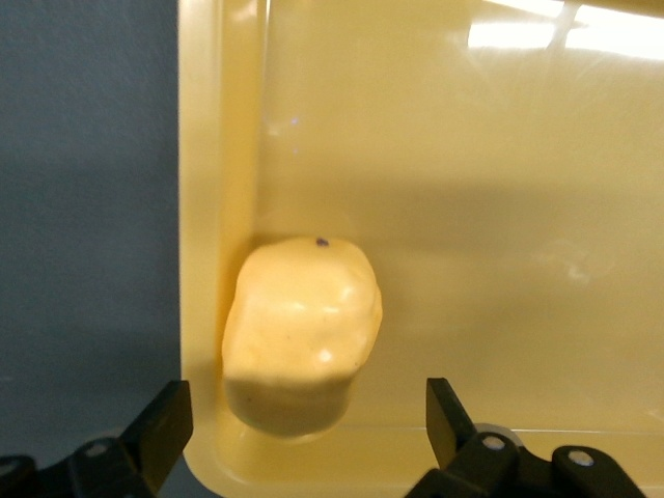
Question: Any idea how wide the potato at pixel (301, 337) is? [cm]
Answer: 5.6

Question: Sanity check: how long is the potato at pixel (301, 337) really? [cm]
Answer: 8.1

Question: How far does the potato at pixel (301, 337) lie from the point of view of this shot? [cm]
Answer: 14.0

